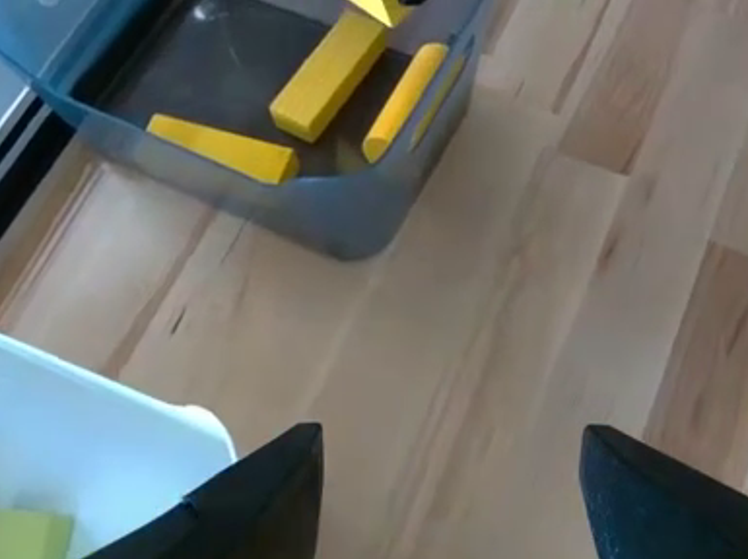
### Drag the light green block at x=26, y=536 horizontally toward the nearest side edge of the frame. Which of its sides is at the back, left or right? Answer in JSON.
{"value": "right"}

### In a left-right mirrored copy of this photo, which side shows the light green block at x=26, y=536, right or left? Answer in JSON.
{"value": "right"}

